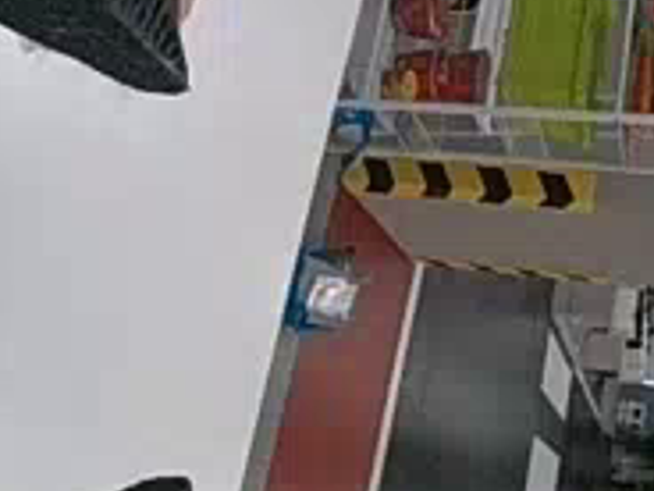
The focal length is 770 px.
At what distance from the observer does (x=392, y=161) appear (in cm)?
246.4

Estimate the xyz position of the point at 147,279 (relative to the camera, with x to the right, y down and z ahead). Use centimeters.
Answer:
(-8.9, 1.8, 42.9)

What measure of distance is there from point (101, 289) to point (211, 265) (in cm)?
9.0

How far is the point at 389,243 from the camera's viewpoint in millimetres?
2988

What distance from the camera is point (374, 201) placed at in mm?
2630

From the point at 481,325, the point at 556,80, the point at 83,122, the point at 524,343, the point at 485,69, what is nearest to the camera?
the point at 83,122

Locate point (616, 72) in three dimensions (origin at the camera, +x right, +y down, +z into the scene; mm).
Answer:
(674, -407, 1725)

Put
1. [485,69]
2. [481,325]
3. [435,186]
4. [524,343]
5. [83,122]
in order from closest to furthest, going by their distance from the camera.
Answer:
[83,122], [485,69], [435,186], [481,325], [524,343]

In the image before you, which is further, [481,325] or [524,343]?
[524,343]

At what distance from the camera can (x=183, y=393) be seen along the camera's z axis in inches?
18.27

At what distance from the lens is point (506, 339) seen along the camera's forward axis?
4981mm

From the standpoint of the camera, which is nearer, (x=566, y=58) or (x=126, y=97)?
(x=126, y=97)

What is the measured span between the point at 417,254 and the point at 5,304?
2.755 metres

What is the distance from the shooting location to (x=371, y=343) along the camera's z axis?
2.921 metres

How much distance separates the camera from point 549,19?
1.629 m

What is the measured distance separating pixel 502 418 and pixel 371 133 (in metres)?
3.695

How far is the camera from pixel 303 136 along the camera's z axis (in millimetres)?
565

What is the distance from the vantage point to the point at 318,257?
7.361 ft

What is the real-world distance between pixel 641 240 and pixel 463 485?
233.7 cm

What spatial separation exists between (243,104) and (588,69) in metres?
1.281

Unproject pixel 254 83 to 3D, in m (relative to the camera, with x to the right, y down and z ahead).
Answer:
(-0.041, -0.099, 0.502)

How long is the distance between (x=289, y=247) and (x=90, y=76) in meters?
0.210

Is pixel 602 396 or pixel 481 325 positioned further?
pixel 602 396
